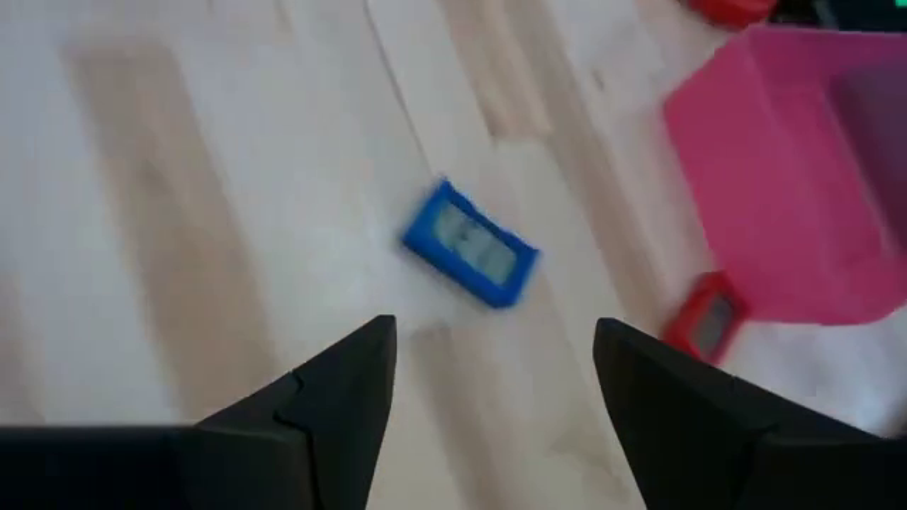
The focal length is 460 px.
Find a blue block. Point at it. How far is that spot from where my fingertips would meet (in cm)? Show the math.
Where the fingertips would meet: at (497, 336), depth ≈ 10.9 cm
Blue block: at (455, 238), depth ≈ 21.2 cm
Forward = object depth - fingertip depth = 21.2 - 10.9 = 10.3 cm
Right of the fingertips ≈ -0.9 cm
Down from the fingertips ≈ -2.7 cm
Straight-line distance = √(forward² + right² + down²) = √(10.3² + (-0.9)² + (-2.7)²) = 10.7 cm
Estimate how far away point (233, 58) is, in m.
0.200
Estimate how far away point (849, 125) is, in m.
0.427
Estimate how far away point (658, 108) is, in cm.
31.9
